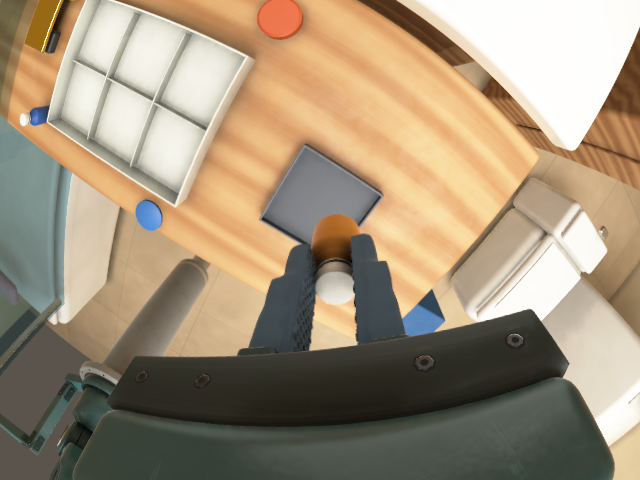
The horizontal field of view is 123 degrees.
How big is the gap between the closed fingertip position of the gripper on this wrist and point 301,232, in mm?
263

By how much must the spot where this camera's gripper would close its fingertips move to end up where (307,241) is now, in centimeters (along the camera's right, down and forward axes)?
(-2.5, -0.6, 26.6)

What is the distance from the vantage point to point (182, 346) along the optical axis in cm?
168.9

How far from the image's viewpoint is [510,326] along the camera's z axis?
0.180 feet

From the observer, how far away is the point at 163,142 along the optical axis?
36.4cm

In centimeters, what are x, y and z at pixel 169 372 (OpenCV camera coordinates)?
(-3.9, 3.5, 6.5)

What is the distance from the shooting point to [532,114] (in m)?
0.27

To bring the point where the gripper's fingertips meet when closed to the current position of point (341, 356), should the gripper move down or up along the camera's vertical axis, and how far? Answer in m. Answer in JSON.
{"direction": "down", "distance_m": 0.017}

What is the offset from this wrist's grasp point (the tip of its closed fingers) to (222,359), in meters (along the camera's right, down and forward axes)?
(-0.032, 0.022, -0.085)

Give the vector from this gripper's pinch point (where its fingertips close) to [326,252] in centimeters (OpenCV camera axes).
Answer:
(-0.4, -0.2, -0.1)

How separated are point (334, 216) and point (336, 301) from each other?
58 mm

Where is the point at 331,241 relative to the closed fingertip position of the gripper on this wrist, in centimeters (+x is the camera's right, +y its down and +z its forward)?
(-0.1, -0.8, 0.1)

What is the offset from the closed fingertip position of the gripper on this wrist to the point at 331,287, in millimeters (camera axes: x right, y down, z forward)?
(-2, 14, -15)

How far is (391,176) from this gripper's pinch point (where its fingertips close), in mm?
256

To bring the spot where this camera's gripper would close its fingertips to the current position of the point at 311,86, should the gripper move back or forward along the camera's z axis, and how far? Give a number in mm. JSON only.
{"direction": "forward", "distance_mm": 178}

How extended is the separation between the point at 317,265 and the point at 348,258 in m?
0.02

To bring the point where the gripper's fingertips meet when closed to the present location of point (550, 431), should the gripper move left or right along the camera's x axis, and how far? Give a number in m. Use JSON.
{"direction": "right", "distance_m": 0.030}

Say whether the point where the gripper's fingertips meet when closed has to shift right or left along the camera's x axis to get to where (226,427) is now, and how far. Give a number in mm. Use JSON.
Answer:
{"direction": "left", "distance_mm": 26}

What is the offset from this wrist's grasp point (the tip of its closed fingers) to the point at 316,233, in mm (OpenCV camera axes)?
(-9, -12, 18)

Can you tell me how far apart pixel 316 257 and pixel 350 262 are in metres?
0.02
